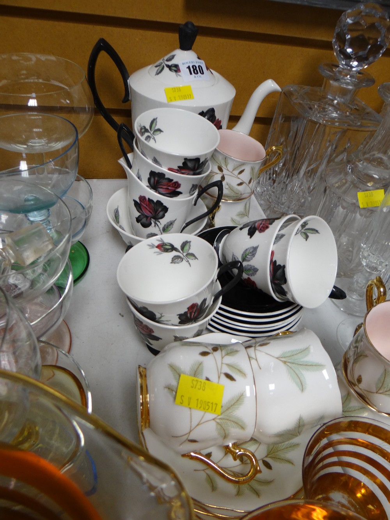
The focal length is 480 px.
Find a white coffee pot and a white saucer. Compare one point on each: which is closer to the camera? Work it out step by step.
White coffee pot: at (178, 84), depth ≈ 48.1 cm
White saucer: at (227, 492), depth ≈ 34.1 cm
Compare the depths: 34.1 < 48.1
Closer: white saucer
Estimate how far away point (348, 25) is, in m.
0.513
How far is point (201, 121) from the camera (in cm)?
48.8
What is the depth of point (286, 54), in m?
0.585
